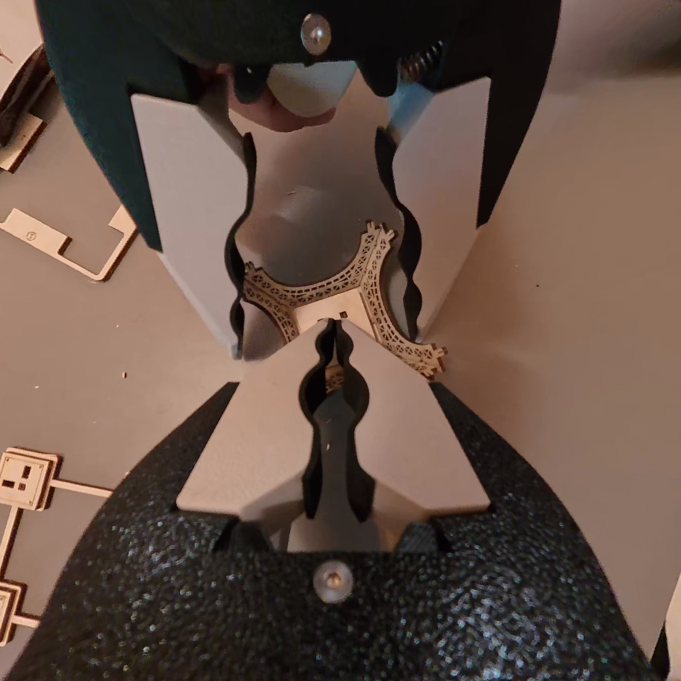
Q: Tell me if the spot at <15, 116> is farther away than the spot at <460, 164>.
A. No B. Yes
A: B
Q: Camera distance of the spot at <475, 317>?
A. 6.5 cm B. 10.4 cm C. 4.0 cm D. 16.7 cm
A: D
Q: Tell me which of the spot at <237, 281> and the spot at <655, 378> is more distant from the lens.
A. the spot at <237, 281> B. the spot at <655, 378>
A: B
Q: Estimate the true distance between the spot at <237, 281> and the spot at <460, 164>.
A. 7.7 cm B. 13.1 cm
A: A
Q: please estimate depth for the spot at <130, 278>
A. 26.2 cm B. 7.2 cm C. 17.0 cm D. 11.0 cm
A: C
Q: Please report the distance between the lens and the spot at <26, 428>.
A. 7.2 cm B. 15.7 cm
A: B
